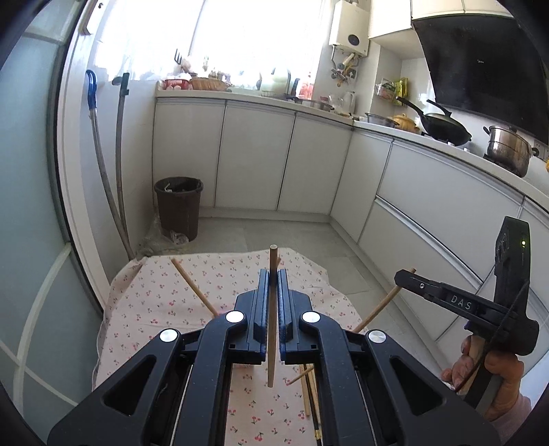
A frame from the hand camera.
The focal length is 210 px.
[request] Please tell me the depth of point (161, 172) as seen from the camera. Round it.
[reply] about 108 cm
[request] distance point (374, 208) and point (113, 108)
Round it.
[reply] about 126 cm
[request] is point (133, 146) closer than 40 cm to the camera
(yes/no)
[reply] no
